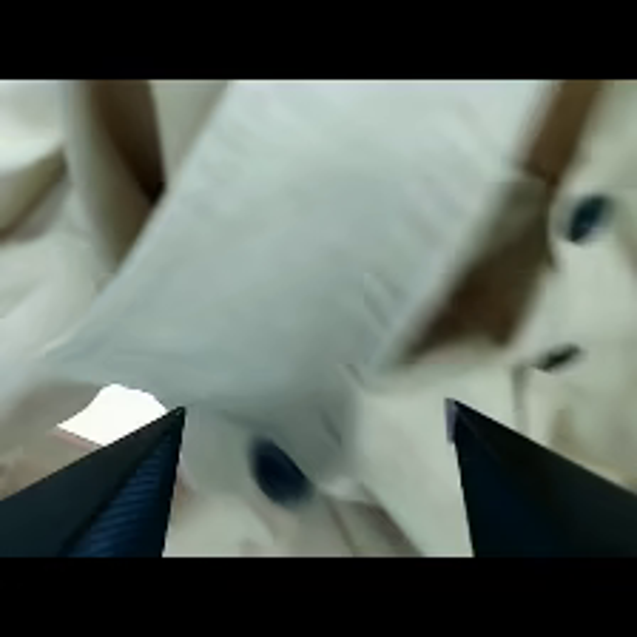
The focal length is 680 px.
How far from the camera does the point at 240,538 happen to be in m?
0.304

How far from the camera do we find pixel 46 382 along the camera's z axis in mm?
302

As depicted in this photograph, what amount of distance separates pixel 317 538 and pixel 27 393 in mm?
144

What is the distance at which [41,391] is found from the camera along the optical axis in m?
0.302

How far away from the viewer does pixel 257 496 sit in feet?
1.019

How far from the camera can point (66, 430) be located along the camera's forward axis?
0.302m

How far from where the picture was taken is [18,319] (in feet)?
0.999

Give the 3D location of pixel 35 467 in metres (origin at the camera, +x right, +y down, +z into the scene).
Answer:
(-0.113, 0.060, 0.295)

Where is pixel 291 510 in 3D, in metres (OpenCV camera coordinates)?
(-0.003, 0.083, 0.312)

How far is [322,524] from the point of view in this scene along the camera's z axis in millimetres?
311

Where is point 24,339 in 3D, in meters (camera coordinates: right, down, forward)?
(-0.121, 0.005, 0.303)

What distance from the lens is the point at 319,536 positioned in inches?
12.21

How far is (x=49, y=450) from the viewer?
11.77 inches
